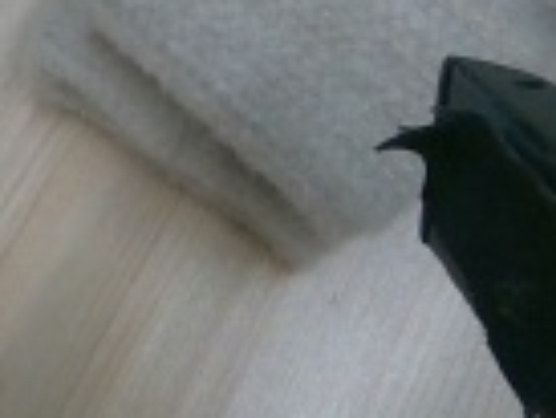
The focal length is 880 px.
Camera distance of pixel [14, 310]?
170 millimeters
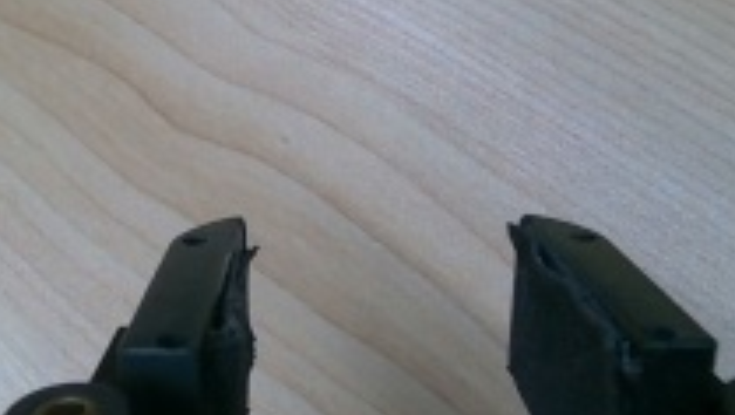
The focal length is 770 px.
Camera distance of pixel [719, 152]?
152 millimeters
